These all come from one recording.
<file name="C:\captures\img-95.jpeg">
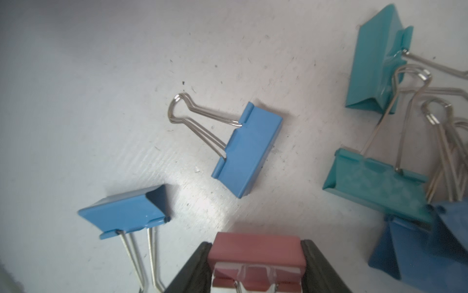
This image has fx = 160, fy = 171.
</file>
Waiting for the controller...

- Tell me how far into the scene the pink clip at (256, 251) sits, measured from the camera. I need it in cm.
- 7.7 centimetres
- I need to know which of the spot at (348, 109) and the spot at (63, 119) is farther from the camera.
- The spot at (63, 119)
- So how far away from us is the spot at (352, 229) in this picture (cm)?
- 10.1 centimetres
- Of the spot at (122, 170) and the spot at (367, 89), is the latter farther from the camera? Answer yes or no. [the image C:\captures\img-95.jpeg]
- No
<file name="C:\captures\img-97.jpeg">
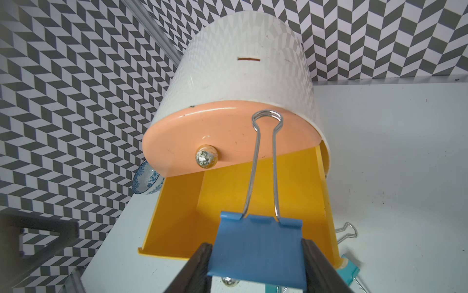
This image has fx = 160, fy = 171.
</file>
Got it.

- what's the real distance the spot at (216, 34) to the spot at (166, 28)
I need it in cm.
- 50.2 centimetres
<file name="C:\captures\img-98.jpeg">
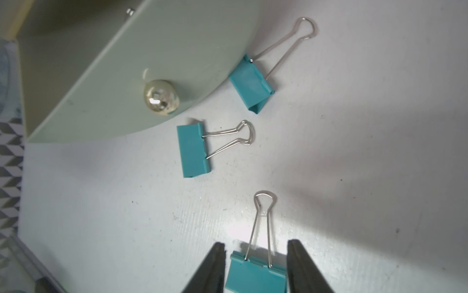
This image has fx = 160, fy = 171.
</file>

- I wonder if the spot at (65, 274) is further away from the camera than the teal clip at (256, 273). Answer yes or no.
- Yes
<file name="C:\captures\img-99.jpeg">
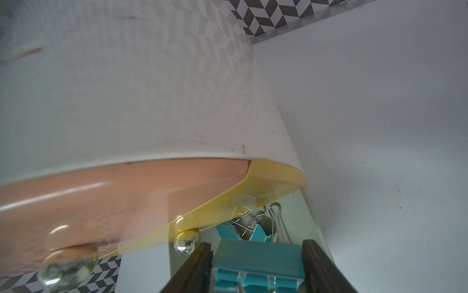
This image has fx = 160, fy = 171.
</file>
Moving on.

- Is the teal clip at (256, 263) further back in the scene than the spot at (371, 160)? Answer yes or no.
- No
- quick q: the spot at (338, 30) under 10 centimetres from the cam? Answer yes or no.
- No
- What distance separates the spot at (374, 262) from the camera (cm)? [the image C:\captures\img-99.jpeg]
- 16.9 centimetres
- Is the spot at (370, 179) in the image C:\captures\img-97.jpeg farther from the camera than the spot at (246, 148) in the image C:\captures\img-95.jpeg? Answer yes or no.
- Yes
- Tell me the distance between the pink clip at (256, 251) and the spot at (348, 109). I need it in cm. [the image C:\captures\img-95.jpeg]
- 9.5 centimetres
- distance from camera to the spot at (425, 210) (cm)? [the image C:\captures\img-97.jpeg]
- 22.7 centimetres
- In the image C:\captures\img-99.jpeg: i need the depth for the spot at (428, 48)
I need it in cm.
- 17.6 centimetres
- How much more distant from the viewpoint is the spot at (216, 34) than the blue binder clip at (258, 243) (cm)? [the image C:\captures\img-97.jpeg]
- 10.3 centimetres
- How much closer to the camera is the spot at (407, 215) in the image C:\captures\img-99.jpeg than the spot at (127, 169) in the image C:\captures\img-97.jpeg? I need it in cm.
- 41.4 centimetres
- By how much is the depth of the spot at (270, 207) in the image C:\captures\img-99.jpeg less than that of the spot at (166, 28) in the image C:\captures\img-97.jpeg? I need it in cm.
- 32.2 centimetres
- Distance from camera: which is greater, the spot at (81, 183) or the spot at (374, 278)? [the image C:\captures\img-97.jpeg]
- The spot at (81, 183)
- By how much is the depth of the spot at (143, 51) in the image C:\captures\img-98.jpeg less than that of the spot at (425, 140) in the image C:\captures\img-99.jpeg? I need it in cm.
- 8.6 centimetres
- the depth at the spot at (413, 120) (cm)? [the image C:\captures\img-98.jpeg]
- 9.8 centimetres
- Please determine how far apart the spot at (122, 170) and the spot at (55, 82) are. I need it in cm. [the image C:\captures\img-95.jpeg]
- 8.6 centimetres
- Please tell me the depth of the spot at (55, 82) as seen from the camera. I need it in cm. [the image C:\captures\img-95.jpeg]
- 12.8 centimetres
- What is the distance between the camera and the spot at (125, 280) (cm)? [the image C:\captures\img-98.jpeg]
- 21.7 centimetres
